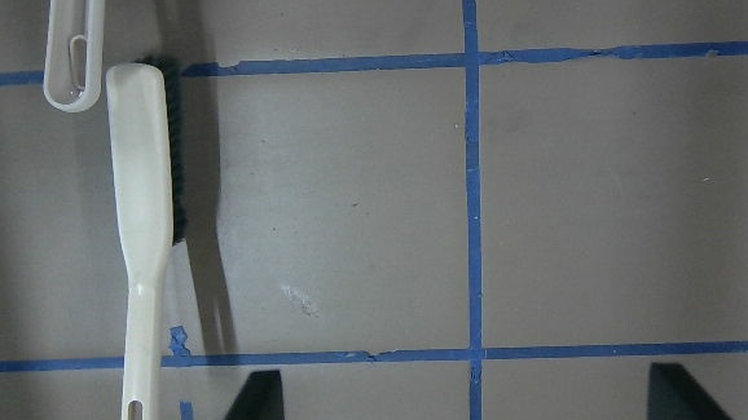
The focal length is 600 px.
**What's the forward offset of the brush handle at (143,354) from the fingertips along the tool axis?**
9.8 in

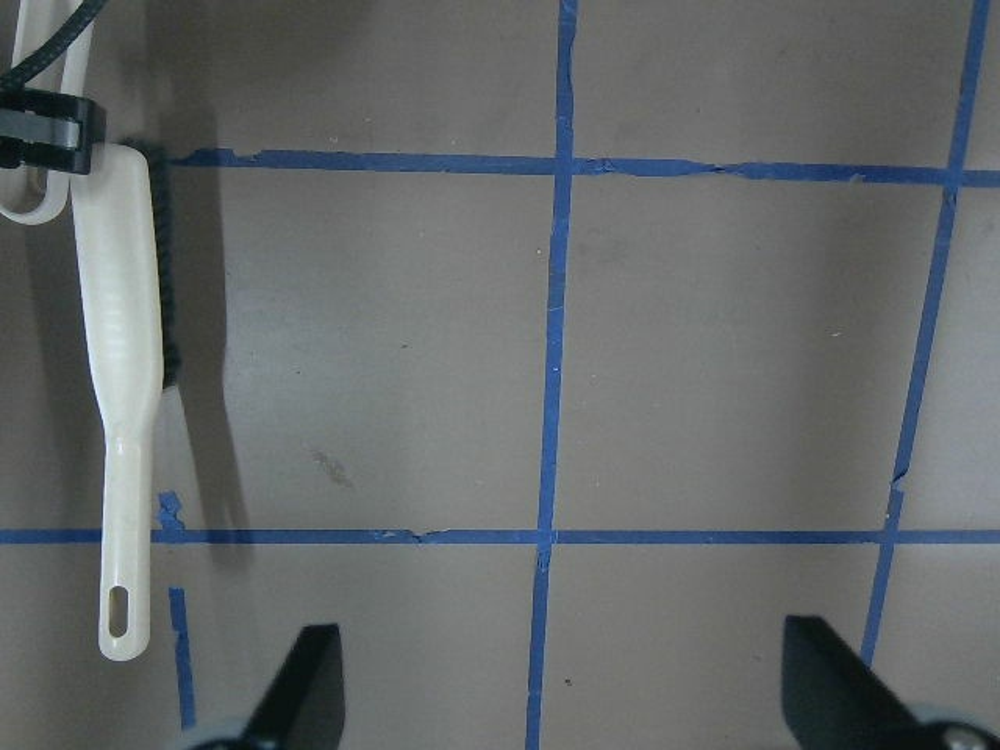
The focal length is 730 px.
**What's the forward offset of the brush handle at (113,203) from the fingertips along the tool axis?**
8.8 in

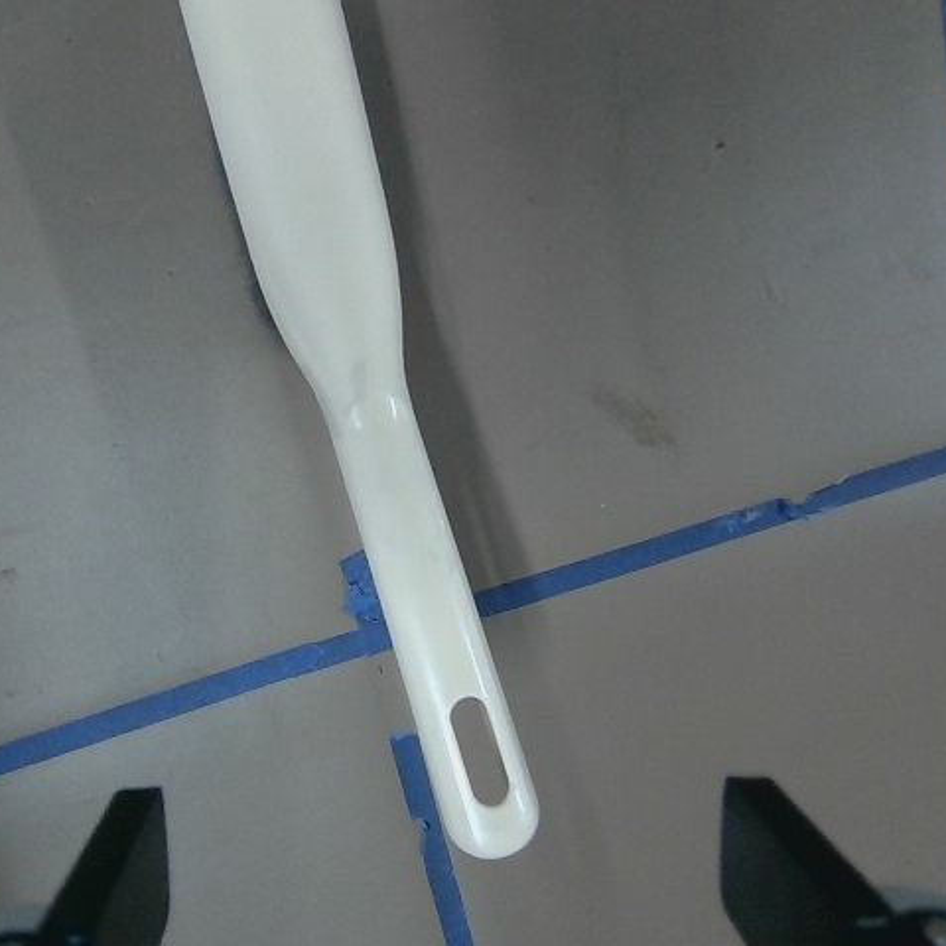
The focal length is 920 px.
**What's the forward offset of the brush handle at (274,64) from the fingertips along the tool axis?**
3.2 in

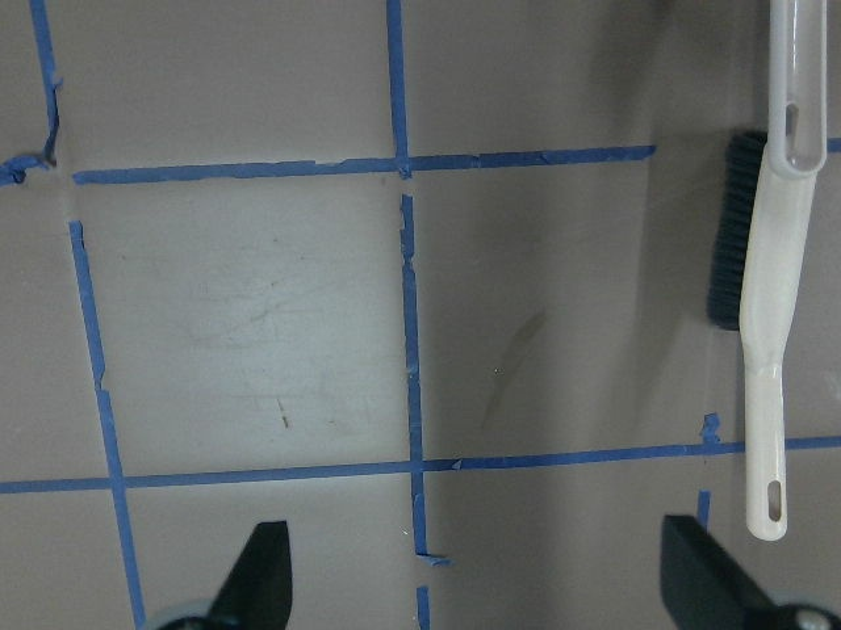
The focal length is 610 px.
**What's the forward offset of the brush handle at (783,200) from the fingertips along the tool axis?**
10.2 in

